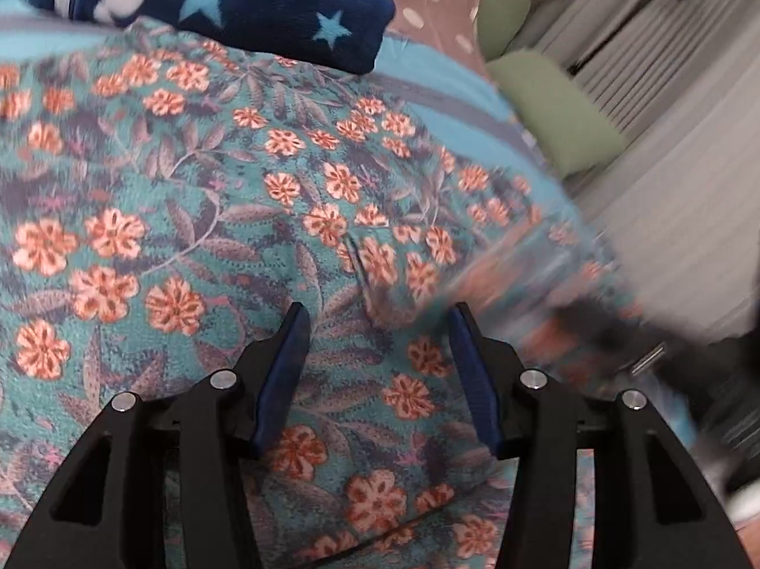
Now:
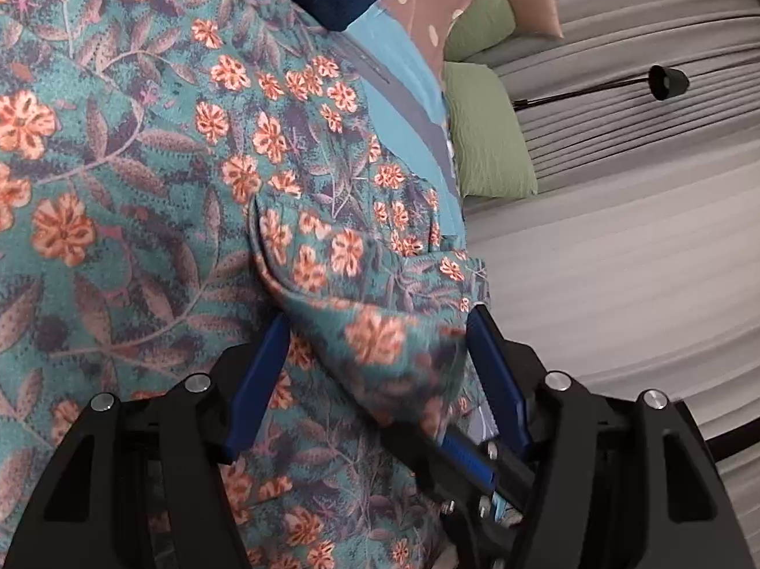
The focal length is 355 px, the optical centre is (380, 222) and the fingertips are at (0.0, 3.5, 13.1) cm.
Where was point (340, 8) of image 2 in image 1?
[358, 51]
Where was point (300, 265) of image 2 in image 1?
[412, 271]
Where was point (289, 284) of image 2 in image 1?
[406, 297]
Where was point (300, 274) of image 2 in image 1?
[415, 279]
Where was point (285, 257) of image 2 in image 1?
[396, 272]
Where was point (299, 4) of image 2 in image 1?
[322, 64]
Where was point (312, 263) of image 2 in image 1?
[421, 265]
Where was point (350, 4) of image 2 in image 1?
[364, 43]
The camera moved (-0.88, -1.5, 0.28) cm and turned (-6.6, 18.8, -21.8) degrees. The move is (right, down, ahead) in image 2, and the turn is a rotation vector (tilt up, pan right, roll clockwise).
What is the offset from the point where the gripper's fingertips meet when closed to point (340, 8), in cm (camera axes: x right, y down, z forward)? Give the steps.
Same point in image 1: (358, 51)
Lens distortion: too large to triangulate
Depth ≈ 20.5 cm
Right of the camera ≈ -2.7 cm
Down from the camera ≈ -14.3 cm
Offset = (right, down, depth) - fingertips = (-2.7, -14.3, 20.5) - (0.0, 3.5, 13.1) = (-2.7, -17.8, 7.4) cm
Between the fingers? no
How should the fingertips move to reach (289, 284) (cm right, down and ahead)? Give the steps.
Same point in image 1: (406, 297)
Lens distortion: small
Corrected for the turn = (406, 297) rotated by (6.6, -18.8, 21.8) degrees = (268, 240)
Disparity in y = 240 - 284 = -44 px
Pixels from centre = 240 - 222 = 18 px
Depth = (focal length × move down - pixels from centre × move ahead) / disparity = (355 × (-1.5) - 18 × 0.28) / (-44) = (-532.5 - 5.04) / (-44) = -537.54 / (-44) = 12.2 cm
Right of the camera = (x - centre x) × depth / focal length = (289 - 380) × 12.2 / 355 = -3.1 cm
Down from the camera = (y - centre y) × depth / focal length = (284 - 222) × 12.2 / 355 = 2.1 cm
Offset = (right, down, depth) - fingertips = (-3.1, 2.1, 12.2) - (0.0, 3.5, 13.1) = (-3.1, -1.4, -0.9) cm
Between the fingers? maybe
